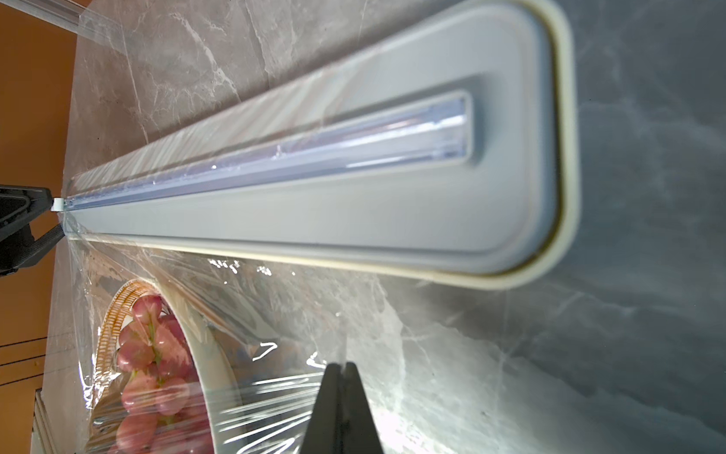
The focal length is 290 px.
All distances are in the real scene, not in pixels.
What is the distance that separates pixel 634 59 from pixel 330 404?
0.13 m

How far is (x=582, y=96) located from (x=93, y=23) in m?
0.70

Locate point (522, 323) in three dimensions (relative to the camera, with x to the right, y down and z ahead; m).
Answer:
(0.054, 0.030, 0.106)

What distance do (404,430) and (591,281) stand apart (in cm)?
8.9

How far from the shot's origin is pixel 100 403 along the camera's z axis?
0.618ft

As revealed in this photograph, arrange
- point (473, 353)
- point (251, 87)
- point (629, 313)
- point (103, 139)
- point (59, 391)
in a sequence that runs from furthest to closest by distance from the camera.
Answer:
1. point (59, 391)
2. point (103, 139)
3. point (251, 87)
4. point (473, 353)
5. point (629, 313)

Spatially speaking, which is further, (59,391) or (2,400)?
(2,400)

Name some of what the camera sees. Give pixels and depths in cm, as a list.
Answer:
- plastic wrap [258,401]: 17.1 cm

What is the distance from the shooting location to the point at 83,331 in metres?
0.39

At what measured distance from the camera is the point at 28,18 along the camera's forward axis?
48.2 cm

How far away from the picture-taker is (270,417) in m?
0.17

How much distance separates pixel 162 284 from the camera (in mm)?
188

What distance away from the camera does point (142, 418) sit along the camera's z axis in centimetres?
17.1

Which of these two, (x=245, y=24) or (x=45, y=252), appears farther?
(x=45, y=252)

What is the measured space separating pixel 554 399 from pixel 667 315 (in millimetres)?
38

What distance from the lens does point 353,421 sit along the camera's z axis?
71mm

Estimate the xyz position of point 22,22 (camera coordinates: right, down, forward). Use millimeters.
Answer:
(-640, -357, 477)

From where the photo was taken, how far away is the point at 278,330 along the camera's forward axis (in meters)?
0.17
